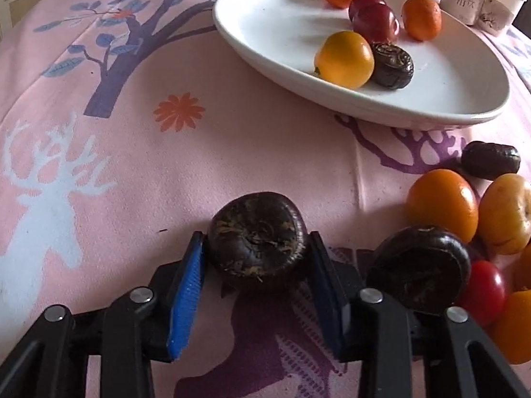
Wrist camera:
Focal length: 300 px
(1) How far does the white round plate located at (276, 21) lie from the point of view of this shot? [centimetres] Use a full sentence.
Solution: Along the camera's viewing axis, the white round plate located at (276, 21) is 25 cm out.
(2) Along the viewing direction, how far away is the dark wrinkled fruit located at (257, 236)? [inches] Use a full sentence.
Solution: From the viewpoint of this photo, the dark wrinkled fruit located at (257, 236) is 4 in away.
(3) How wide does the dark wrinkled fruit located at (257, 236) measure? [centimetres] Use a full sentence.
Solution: The estimated width of the dark wrinkled fruit located at (257, 236) is 4 cm.
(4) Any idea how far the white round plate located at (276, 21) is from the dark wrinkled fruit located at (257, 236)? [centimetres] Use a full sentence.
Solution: From the white round plate located at (276, 21) to the dark wrinkled fruit located at (257, 236) it is 21 cm.
